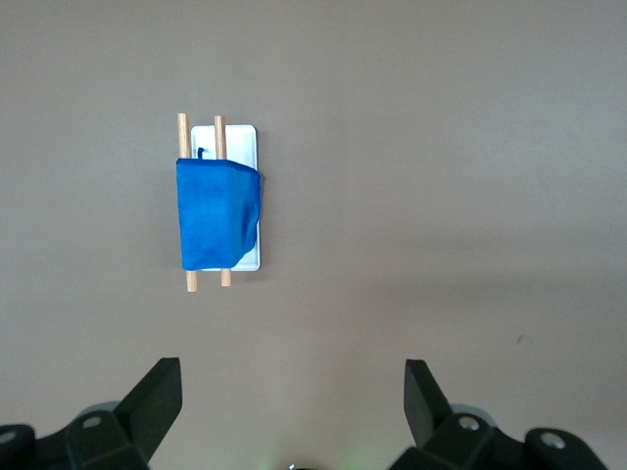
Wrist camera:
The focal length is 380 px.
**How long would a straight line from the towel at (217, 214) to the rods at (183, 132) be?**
11.8 cm.

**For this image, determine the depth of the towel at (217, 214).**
52.9 cm.

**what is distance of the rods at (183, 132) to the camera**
50.6 cm.

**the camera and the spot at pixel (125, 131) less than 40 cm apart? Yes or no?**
No.

